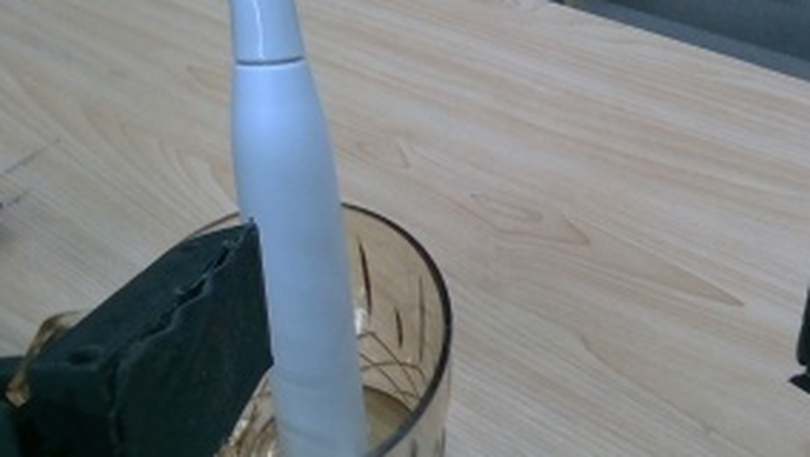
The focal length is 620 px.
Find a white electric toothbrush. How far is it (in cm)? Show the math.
Pixel: (283, 141)
Edge pixels: (238, 181), (332, 167)
Span in the image = sqrt((332 - 238)^2 + (181 - 167)^2) = 95 px
Physical span ≈ 2.1 cm
Distance from the camera = focal length * physical span / span in the image = 620 * 2.1 / 95 = 13.7 cm
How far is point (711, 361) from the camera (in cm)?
25.3
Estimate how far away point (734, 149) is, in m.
0.34
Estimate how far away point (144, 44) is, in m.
0.38
